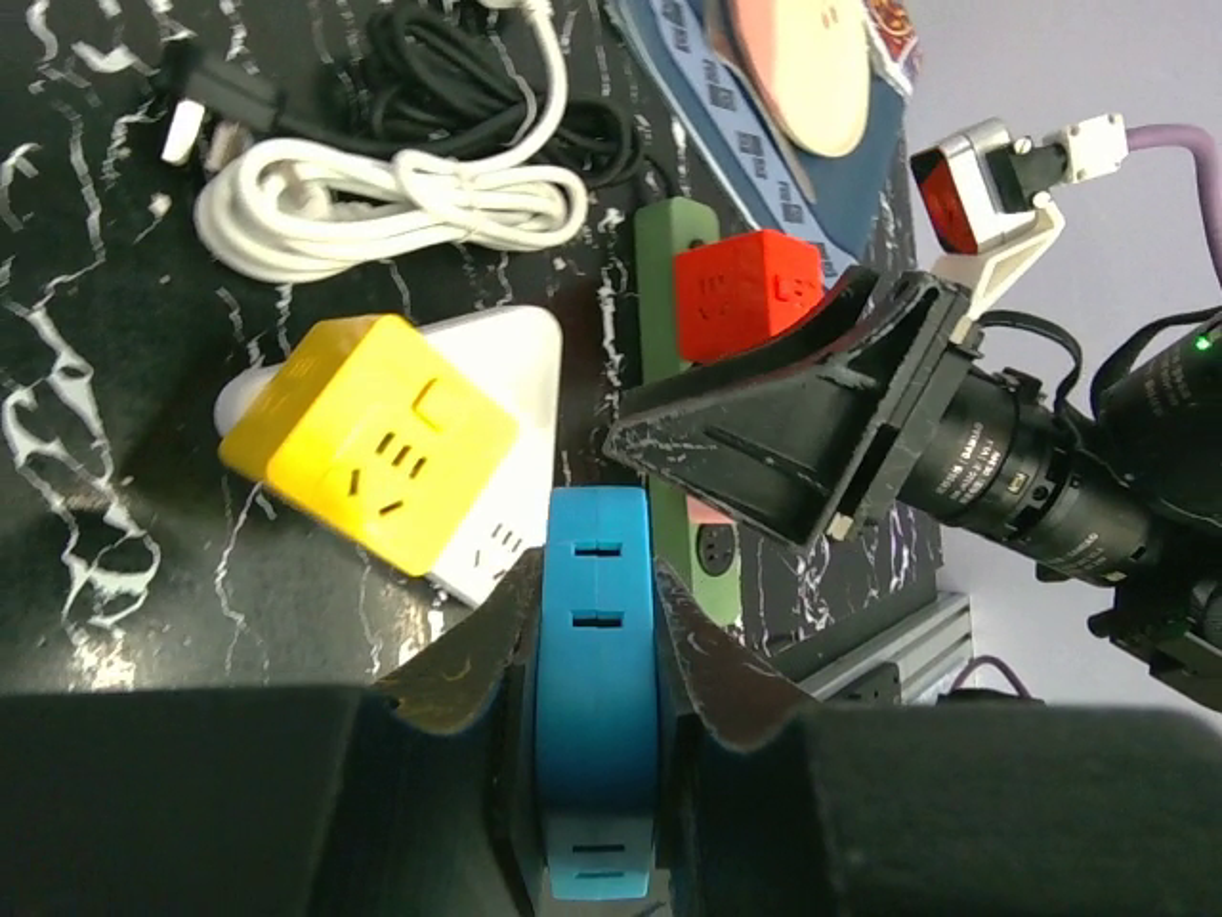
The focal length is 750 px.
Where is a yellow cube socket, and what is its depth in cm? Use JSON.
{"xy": [371, 434], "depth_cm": 21.2}
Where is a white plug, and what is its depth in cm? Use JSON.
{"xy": [506, 348], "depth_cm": 30.5}
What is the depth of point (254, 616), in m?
0.273
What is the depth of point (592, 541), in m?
0.121
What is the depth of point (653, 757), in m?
0.094
